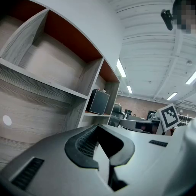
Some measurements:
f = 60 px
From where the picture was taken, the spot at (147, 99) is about 357 cm away.
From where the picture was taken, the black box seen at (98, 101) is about 28 cm away.
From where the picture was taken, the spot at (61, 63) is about 23 cm away.
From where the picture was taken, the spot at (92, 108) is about 27 cm away.
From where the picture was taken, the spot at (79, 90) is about 27 cm away.
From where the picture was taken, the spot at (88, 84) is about 25 cm away.
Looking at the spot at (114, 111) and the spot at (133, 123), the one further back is the spot at (114, 111).
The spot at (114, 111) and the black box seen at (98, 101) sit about 120 cm from each other.
